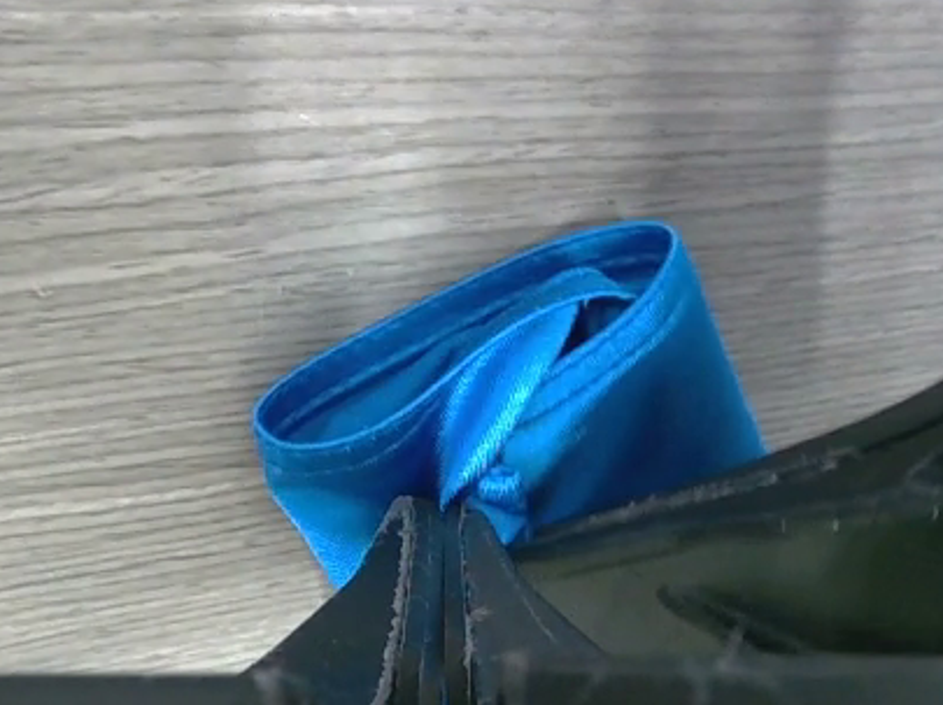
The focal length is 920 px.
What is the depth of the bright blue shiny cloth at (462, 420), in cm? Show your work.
Real size ~ 8.0 cm
Opposite edges: (272, 489), (716, 328)
Apparent size = sqrt((716 - 272)**2 + (489 - 328)**2) = 472 px
Depth = focal length * real size / apparent size = 920 * 8.0 / 472 = 15.6 cm
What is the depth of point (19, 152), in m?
0.132
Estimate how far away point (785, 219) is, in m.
0.178
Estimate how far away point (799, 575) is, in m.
0.122
